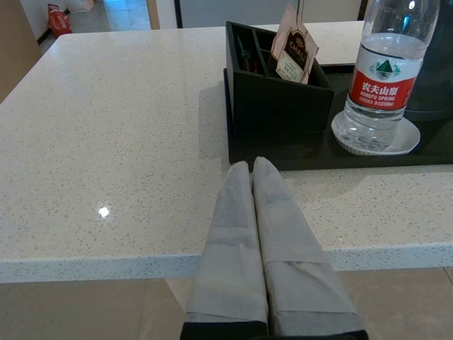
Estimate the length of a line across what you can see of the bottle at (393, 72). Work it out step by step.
True size ≈ 5.9 cm
Edges: (356, 62), (415, 79)
Apparent size = √((415 - 356)² + (79 - 62)²) = 61 px
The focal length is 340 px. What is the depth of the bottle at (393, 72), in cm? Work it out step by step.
Depth = focal length × true size / apparent size = 340 × 5.9 / 61 = 32.9 cm
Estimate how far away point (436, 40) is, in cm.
38.2
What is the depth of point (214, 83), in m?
0.545
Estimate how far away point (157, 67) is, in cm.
59.7
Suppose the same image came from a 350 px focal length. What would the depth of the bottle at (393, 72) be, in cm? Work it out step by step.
Depth = focal length × true size / apparent size = 350 × 5.9 / 61 = 33.9 cm
